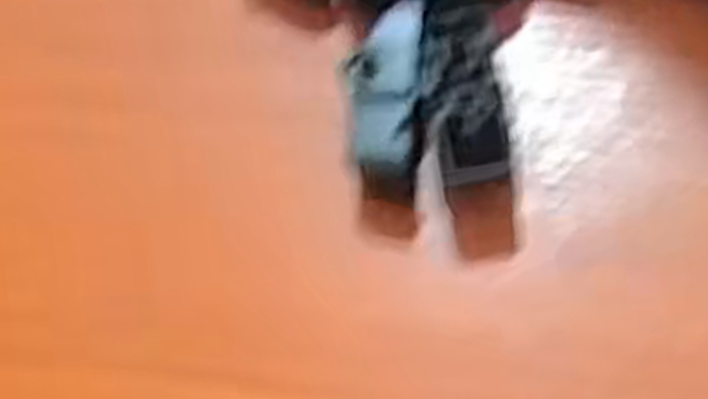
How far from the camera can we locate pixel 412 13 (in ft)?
1.03

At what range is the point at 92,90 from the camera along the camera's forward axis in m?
0.35

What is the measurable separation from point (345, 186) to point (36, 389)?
0.283 feet

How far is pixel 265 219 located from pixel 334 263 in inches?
0.87

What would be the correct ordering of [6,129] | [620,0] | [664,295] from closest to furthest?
[664,295], [620,0], [6,129]

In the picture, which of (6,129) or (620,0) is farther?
(6,129)

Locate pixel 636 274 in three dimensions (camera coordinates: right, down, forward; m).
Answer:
(0.064, 0.017, 0.294)

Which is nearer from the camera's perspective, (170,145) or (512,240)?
(512,240)

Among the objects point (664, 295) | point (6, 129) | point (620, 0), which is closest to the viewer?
point (664, 295)

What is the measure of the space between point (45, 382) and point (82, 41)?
0.302ft

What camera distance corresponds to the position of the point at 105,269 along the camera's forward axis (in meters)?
0.33

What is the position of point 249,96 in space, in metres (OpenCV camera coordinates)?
(-0.026, -0.026, 0.338)

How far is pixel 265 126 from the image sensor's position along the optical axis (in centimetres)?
33.4

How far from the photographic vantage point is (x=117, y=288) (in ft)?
1.07

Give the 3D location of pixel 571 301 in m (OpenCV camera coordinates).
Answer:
(0.049, 0.023, 0.295)

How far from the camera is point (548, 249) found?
0.30m

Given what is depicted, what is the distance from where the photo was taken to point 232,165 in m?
0.33

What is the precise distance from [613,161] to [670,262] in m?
0.03

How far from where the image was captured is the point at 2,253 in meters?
0.34

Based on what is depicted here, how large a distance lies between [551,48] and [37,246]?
135 mm

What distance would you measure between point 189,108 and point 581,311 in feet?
0.38

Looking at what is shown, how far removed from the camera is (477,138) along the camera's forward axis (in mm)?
297
